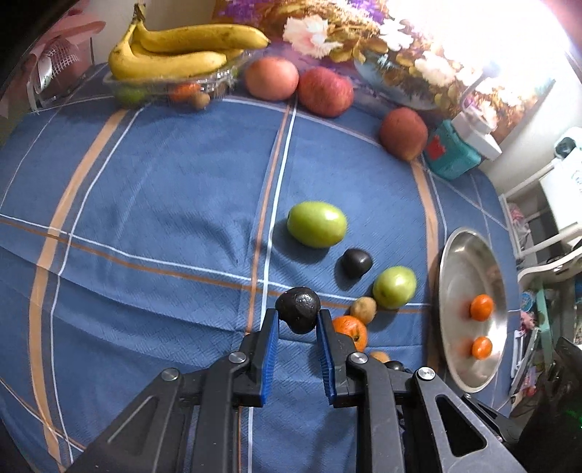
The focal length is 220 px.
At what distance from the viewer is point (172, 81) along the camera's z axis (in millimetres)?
158

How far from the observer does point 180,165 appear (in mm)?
183

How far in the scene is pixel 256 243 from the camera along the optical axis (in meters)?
0.185

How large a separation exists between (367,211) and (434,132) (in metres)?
0.244

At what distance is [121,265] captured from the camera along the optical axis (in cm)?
14.4

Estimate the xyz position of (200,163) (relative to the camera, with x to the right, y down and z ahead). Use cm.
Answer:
(-9.1, -9.0, 19.0)

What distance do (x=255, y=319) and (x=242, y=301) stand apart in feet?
0.059

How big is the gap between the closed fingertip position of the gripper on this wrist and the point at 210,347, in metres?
0.075

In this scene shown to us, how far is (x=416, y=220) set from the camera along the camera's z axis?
25.0cm

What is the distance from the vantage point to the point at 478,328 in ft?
0.813

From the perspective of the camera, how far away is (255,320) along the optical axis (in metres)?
0.166

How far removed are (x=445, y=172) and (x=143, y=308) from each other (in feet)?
1.489

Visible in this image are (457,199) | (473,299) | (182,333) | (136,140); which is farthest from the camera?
(457,199)

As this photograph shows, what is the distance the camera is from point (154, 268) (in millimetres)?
153

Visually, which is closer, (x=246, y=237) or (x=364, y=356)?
(x=364, y=356)

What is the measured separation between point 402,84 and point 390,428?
0.409 meters

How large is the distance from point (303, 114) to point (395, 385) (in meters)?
0.302

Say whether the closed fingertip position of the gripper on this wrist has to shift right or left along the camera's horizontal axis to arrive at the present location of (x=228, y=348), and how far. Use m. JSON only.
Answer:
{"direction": "left", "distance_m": 0.049}

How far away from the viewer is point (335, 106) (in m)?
0.242

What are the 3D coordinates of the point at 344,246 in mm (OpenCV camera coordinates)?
(48, -9, 210)

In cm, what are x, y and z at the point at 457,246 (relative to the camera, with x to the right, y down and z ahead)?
(23.3, -1.3, 25.7)

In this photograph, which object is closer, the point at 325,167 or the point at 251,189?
the point at 251,189

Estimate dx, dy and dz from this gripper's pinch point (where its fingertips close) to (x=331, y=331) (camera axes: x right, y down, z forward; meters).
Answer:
(0.018, 0.002, -0.028)

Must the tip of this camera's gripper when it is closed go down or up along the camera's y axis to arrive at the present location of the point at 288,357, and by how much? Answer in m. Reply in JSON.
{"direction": "down", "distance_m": 0.046}

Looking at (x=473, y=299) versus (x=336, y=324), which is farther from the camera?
(x=473, y=299)

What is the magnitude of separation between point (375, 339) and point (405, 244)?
113 millimetres

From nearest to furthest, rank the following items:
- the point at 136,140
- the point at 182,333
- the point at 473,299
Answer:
the point at 182,333 → the point at 136,140 → the point at 473,299
